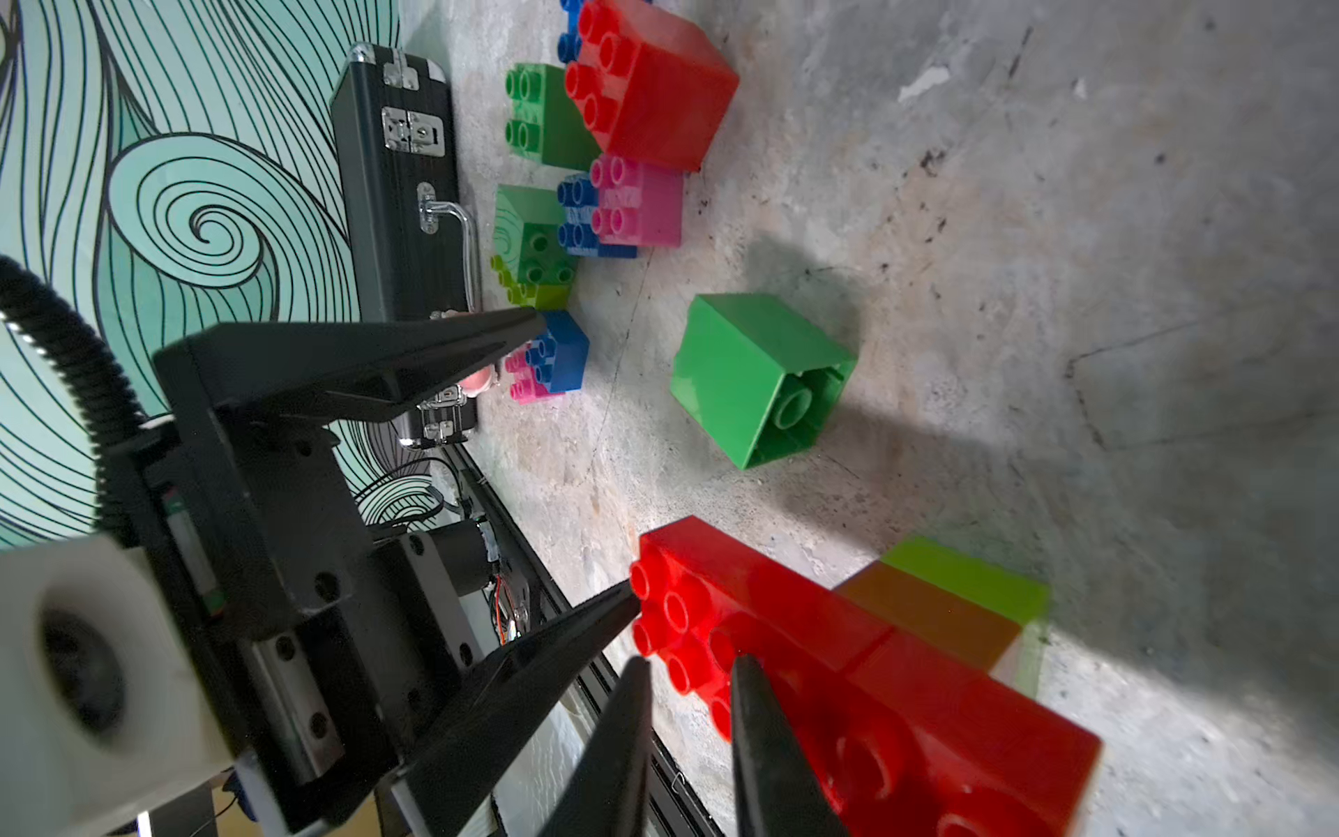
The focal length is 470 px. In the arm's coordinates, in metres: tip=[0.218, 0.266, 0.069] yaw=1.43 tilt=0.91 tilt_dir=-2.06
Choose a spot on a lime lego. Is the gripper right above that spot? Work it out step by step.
Lime lego: at (970, 579)
Going straight down, the gripper lands at: (717, 662)
Offset right in the image ≈ 0.030 m
Offset up in the image ≈ 0.012 m
Image right, in the arm's axes = (cos(yaw), sin(yaw)) = (cos(1.43), sin(1.43)) = (0.140, 0.990)
Image up, in the arm's axes = (-sin(yaw), cos(yaw)) = (-0.990, 0.140)
Move = offset right × image right + offset up × image up = 0.030 × (0.140, 0.990) + 0.012 × (-0.990, 0.140) = (-0.008, 0.031) m
New position = tip + move = (0.218, 0.266) + (-0.008, 0.031) = (0.210, 0.297) m
Length of the move = √((-0.008)² + 0.031²) = 0.032 m
Lined up (within 0.02 m)? 0.032 ≥ 0.02, so no
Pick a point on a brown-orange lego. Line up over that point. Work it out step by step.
Brown-orange lego: at (936, 616)
Going straight down, the gripper lands at: (717, 662)
Offset right in the image ≈ 0.030 m
Offset up in the image ≈ 0.011 m
Image right, in the arm's axes = (cos(yaw), sin(yaw)) = (cos(1.43), sin(1.43)) = (0.140, 0.990)
Image up, in the arm's axes = (-sin(yaw), cos(yaw)) = (-0.990, 0.140)
Move = offset right × image right + offset up × image up = 0.030 × (0.140, 0.990) + 0.011 × (-0.990, 0.140) = (-0.007, 0.031) m
New position = tip + move = (0.218, 0.266) + (-0.007, 0.031) = (0.211, 0.297) m
Length of the move = √((-0.007)² + 0.031²) = 0.032 m
Lined up before the move (within 0.02 m)? 0.032 ≥ 0.02, so no
